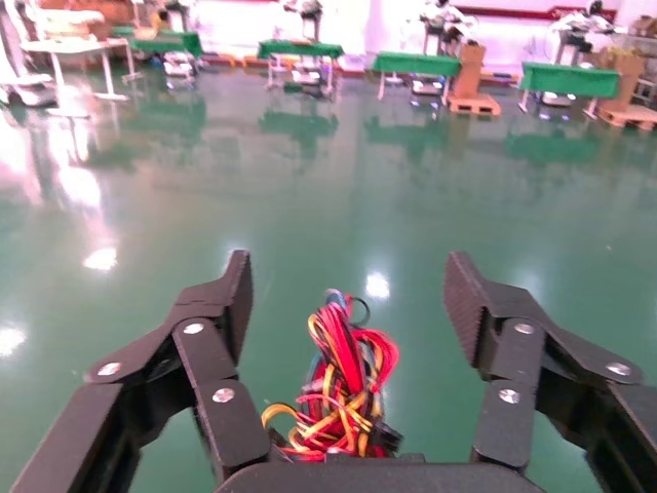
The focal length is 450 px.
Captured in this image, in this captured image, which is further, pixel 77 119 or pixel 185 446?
pixel 77 119

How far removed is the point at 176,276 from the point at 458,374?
127.9 centimetres

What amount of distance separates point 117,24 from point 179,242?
5736 mm

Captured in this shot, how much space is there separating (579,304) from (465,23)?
17.310 feet

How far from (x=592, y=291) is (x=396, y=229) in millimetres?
1020

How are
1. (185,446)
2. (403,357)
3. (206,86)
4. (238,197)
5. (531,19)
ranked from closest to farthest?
(185,446) → (403,357) → (238,197) → (206,86) → (531,19)

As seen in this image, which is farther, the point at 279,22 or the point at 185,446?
the point at 279,22

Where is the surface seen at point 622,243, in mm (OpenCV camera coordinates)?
(1704, -15, 2609)

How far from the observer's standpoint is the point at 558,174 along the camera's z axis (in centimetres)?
360.2

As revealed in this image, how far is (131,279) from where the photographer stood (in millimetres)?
1994

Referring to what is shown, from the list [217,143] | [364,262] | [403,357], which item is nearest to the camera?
[403,357]

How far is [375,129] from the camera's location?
4.318 meters

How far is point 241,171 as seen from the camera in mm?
3195

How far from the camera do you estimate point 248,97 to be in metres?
5.168

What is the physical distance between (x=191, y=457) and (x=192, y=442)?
0.168ft

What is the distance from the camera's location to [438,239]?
8.134ft

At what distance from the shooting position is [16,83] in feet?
13.944

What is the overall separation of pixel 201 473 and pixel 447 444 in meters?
0.733

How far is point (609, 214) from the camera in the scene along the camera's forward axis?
116.57 inches

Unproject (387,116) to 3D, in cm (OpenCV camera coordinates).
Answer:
(63.3, -140.0, 485.4)

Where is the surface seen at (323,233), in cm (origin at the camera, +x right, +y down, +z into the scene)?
(-2.7, -7.0, 246.7)

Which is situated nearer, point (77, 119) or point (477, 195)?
point (477, 195)

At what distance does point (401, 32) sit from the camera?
269.22 inches
